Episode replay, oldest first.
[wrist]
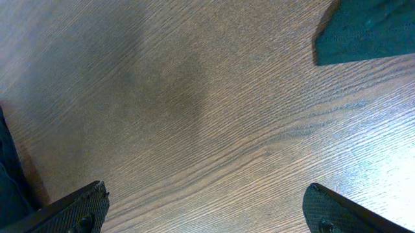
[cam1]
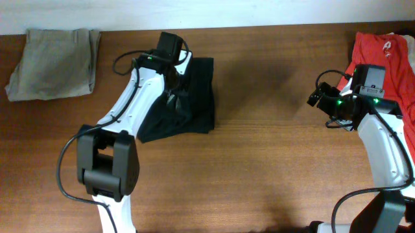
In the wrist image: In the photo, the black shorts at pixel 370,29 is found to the right of the gripper.
